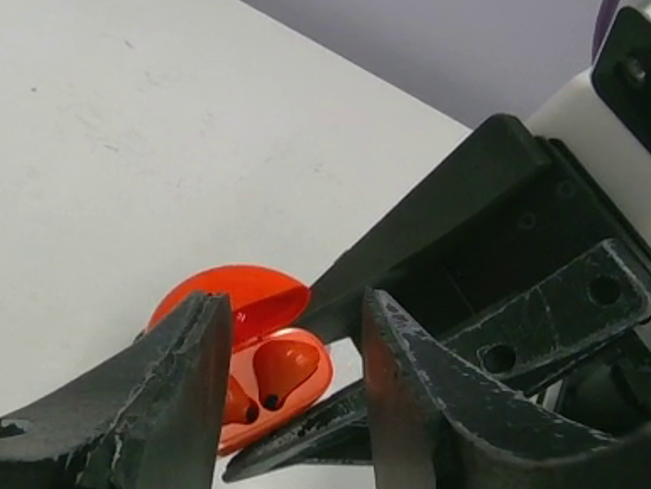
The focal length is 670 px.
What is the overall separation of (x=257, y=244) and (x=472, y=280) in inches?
14.02

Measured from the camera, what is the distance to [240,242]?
21.58 inches

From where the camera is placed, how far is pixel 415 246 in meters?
0.20

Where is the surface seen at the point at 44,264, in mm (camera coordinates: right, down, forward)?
(-209, 15, 483)

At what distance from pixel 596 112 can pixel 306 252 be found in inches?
14.91

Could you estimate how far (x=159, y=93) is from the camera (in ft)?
2.06

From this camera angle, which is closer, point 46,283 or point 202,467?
point 202,467

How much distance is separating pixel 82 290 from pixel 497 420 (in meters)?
0.45

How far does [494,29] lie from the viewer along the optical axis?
0.70 meters

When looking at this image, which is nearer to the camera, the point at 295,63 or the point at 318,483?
the point at 318,483

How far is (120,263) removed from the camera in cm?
50.3

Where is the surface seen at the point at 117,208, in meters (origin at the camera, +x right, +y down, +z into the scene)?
(-0.170, -0.029, 0.533)

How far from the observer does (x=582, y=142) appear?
20.2cm

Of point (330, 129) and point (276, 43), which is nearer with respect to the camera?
point (330, 129)

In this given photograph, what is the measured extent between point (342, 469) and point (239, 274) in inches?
12.77

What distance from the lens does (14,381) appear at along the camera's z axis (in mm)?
425

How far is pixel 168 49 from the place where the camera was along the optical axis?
2.211ft

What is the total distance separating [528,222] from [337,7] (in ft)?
2.04

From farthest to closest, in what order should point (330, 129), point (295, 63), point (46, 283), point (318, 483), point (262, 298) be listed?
1. point (295, 63)
2. point (330, 129)
3. point (46, 283)
4. point (318, 483)
5. point (262, 298)

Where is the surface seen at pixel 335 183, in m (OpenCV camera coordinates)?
(0.009, -0.057, 0.624)

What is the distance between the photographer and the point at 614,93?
7.47 inches

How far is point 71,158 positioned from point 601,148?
18.26 inches

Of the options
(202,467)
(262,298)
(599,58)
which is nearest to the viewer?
(202,467)
